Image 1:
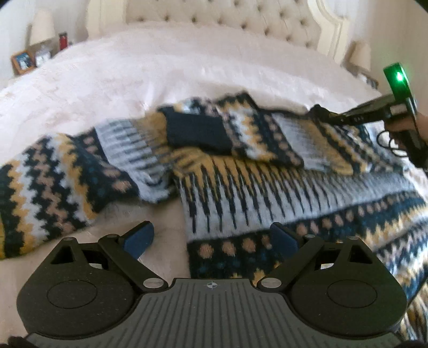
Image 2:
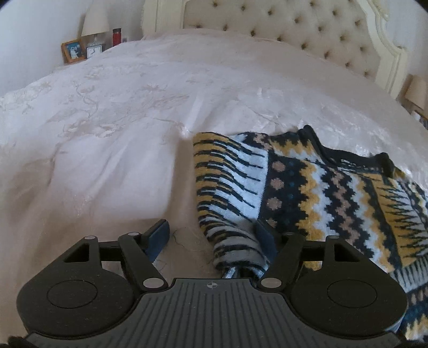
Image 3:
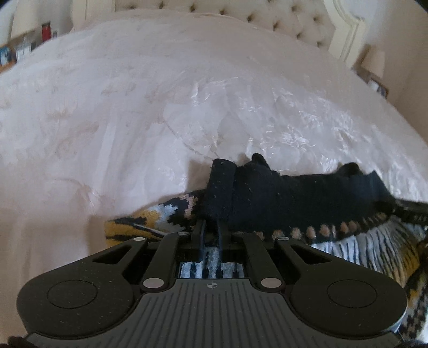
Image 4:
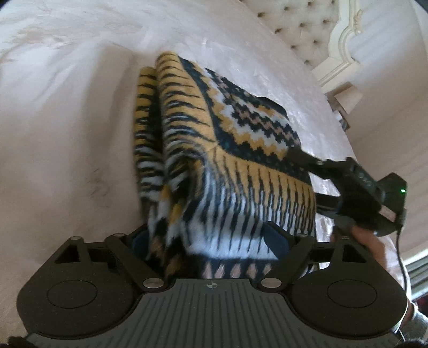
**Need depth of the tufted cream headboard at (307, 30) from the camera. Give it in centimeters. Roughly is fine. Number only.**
88

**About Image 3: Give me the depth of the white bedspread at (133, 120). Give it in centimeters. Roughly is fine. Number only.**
20

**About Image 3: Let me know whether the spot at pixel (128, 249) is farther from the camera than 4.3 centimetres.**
yes

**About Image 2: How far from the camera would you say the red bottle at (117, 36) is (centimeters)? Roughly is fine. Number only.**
90

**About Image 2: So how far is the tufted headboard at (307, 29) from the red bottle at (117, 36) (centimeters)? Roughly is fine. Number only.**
113

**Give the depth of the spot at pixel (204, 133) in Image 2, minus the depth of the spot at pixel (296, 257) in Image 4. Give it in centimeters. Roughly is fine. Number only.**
10

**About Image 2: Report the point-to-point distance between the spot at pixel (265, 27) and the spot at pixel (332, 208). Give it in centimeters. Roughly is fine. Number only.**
113

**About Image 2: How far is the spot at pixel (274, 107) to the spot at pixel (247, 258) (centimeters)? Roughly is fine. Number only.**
25

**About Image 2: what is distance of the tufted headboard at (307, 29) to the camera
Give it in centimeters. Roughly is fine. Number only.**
78

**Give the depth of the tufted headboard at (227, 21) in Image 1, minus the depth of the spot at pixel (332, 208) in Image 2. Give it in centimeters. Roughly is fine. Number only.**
76

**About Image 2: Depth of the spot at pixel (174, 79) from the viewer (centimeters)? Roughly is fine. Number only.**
33

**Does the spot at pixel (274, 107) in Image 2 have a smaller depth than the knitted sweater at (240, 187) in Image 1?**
no

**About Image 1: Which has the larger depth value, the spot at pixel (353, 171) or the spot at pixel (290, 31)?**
spot at pixel (290, 31)

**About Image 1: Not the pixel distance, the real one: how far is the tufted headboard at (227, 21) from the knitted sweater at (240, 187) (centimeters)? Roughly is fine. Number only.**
119

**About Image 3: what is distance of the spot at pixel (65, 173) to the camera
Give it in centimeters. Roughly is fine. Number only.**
14

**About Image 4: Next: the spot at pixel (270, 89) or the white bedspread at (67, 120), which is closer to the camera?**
white bedspread at (67, 120)

